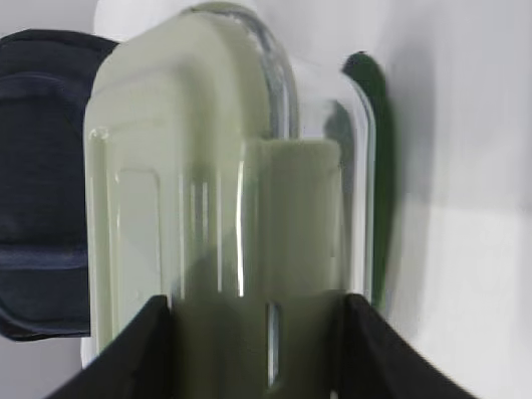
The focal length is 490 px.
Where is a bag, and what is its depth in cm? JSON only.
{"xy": [21, 260], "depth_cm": 30.9}
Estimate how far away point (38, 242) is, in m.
0.31
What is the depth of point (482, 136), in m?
0.23
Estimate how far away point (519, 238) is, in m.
0.21
